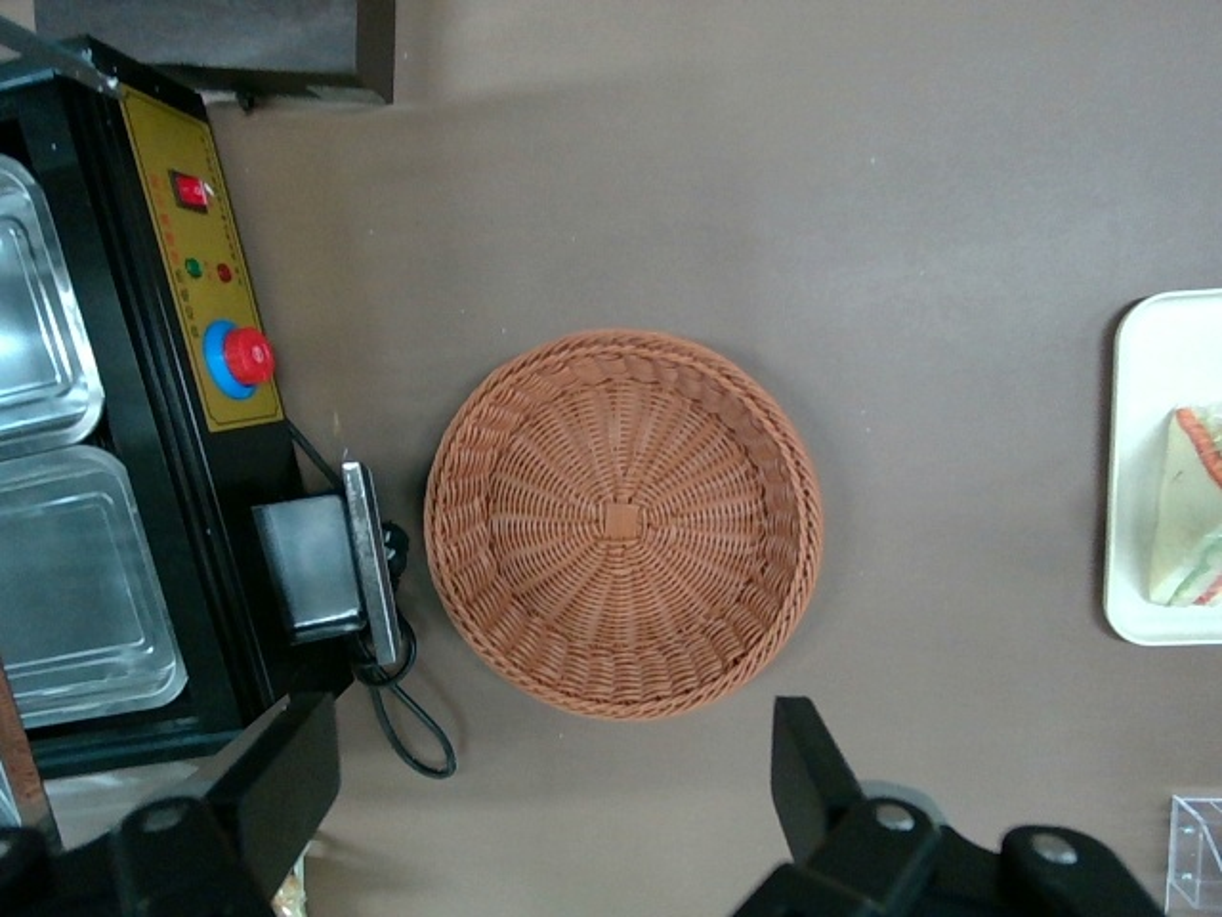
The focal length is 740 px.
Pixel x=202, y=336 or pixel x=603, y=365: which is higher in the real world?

pixel x=202, y=336

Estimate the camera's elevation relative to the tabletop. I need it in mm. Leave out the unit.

578

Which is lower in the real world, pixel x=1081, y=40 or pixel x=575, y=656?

pixel x=1081, y=40

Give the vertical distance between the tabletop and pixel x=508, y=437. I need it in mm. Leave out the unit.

17

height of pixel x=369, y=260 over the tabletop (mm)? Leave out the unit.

0

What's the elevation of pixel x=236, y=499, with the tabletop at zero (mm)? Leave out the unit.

101

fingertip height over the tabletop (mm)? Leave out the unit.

427

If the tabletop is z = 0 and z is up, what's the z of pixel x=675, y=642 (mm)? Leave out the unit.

18

